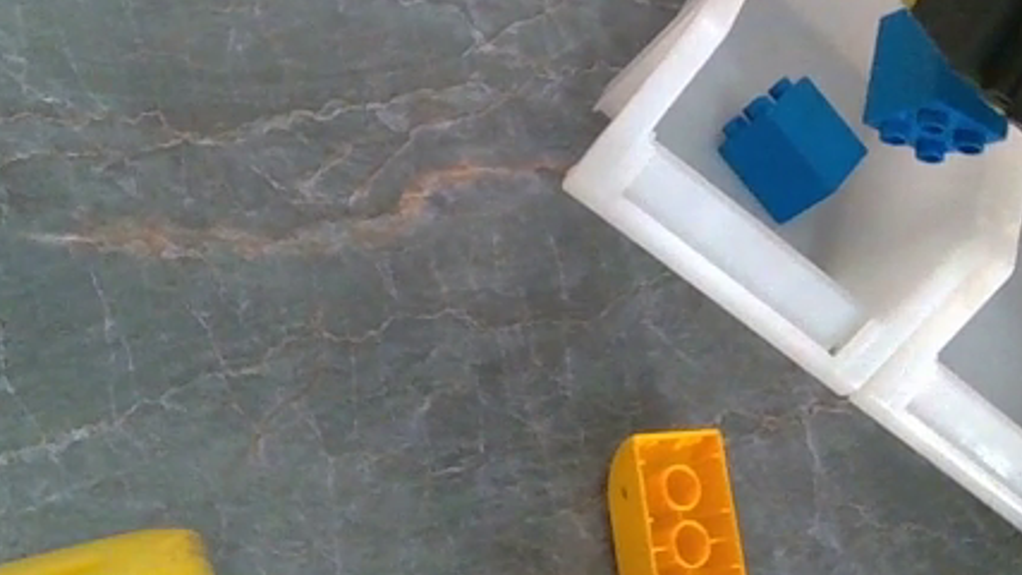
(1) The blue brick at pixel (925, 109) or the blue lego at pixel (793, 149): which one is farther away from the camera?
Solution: Comparing the blue lego at pixel (793, 149) and the blue brick at pixel (925, 109), the more distant object is the blue lego.
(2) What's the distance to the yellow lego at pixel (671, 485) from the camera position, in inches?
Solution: The yellow lego at pixel (671, 485) appears at a camera distance of 11.1 in.
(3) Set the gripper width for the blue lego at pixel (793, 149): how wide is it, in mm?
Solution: The blue lego at pixel (793, 149) is roughly 43 mm across.
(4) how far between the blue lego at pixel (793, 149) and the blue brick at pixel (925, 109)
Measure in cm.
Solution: The blue lego at pixel (793, 149) and the blue brick at pixel (925, 109) sit about 6.9 cm from each other.
